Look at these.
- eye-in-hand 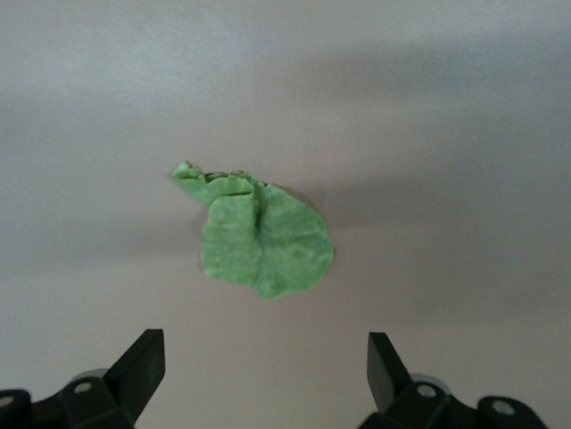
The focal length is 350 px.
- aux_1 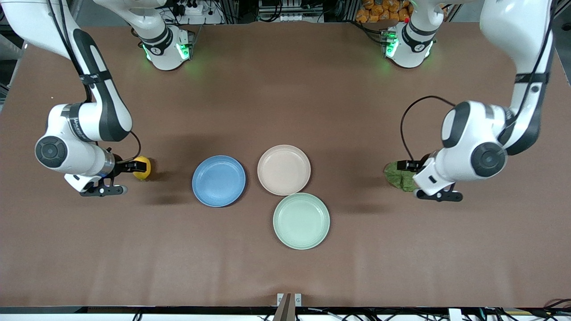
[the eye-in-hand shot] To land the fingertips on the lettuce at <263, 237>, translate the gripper 1.1 cm left, 3.5 cm up and 13.2 cm forward.
